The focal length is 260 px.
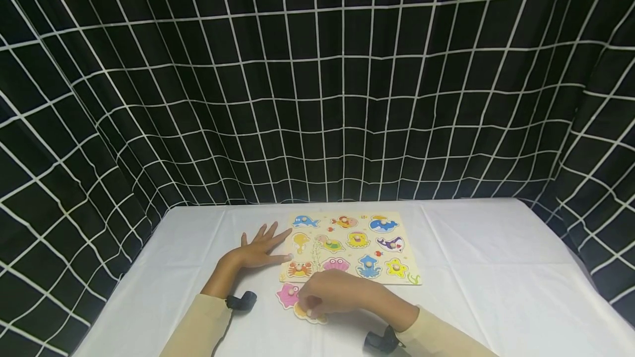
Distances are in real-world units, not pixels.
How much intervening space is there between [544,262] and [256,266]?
2.008 ft

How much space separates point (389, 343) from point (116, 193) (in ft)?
1.984

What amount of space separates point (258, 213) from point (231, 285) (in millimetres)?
258

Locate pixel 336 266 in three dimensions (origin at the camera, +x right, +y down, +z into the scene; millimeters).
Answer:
(75, 214, 577)

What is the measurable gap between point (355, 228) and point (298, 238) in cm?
14.6

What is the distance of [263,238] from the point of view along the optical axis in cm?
64.6

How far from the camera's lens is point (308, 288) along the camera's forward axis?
45.4 centimetres

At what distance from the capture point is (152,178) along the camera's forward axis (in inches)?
27.57

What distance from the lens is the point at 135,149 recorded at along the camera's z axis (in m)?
0.640

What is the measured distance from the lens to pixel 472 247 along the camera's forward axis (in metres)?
0.587

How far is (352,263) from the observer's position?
573 millimetres

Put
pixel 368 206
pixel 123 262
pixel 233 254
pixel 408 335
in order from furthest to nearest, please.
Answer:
pixel 368 206 → pixel 123 262 → pixel 233 254 → pixel 408 335

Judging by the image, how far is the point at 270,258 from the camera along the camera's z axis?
0.591 metres

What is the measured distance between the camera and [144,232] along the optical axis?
0.652 m

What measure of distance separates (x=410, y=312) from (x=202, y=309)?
341 millimetres

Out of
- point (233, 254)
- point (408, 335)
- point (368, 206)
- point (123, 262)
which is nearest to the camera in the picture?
point (408, 335)

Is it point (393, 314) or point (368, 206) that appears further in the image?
point (368, 206)

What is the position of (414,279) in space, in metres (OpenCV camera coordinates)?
(0.228, 0.227, 0.530)

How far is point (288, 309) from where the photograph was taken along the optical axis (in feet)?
1.657

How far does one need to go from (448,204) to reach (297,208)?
0.417 metres

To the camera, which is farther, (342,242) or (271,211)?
(271,211)

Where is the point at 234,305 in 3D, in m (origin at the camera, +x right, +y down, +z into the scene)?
(-0.136, 0.272, 0.507)

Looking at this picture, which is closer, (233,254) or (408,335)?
(408,335)
